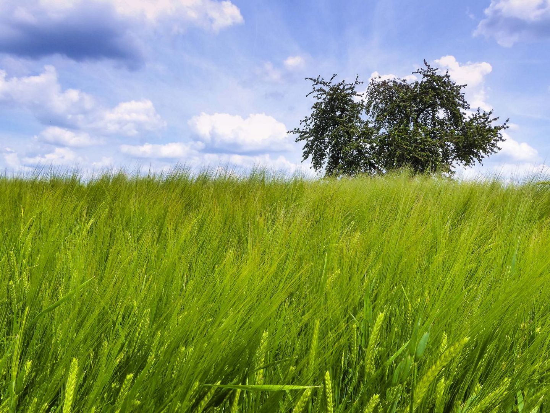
camera range to the ear of grain near (437,370) - 401 mm
